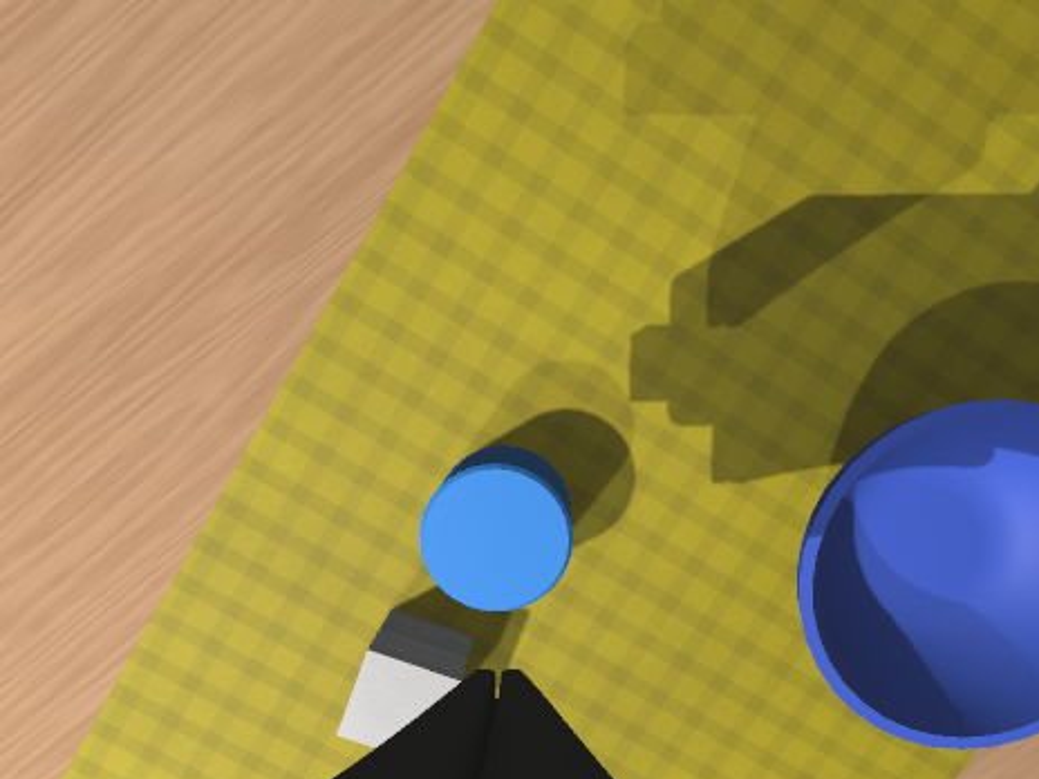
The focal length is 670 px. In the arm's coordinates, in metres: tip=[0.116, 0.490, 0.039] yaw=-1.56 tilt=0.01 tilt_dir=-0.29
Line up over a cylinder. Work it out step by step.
Cylinder: at (498, 529)
Going straight down, the gripper lands at: (517, 593)
Error right in the picture: about -0.004 m
Error up in the picture: about 0.014 m
Picture right, in the arm's axes = (cos(yaw), sin(yaw)) = (cos(-1.56), sin(-1.56)) = (0.011, -1.000)
Picture up, in the arm's axes = (-sin(yaw), cos(yaw)) = (1.000, 0.011)
Move = error right * picture right + error up * picture up = -0.004 * (0.011, -1.000) + 0.014 * (1.000, 0.011) = (0.014, 0.004) m
New position = tip + move = (0.116, 0.490) + (0.014, 0.004) = (0.130, 0.494) m
Distance to move = sqrt(0.014^2 + 0.004^2) = 0.015 m
Lined up to begin with (within 0.02 m)? 0.015 < 0.02, so yes
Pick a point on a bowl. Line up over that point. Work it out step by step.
Bowl: at (977, 574)
Going straight down, the gripper lands at: (517, 593)
Error right in the picture: about 0.118 m
Error up in the picture: about -0.006 m (as if seen from straight overhead; perspective puts the point's pixel above the landing spot)
Picture right, in the arm's axes = (cos(yaw), sin(yaw)) = (cos(-1.56), sin(-1.56)) = (0.011, -1.000)
Picture up, in the arm's axes = (-sin(yaw), cos(yaw)) = (1.000, 0.011)
Move = error right * picture right + error up * picture up = 0.118 * (0.011, -1.000) + (-0.006) * (1.000, 0.011) = (-0.005, -0.118) m
New position = tip + move = (0.116, 0.490) + (-0.005, -0.118) = (0.111, 0.372) m
Distance to move = sqrt((-0.005)^2 + (-0.118)^2) = 0.118 m
Lined up to begin with (within 0.02 m)? 0.118 >= 0.02, so no
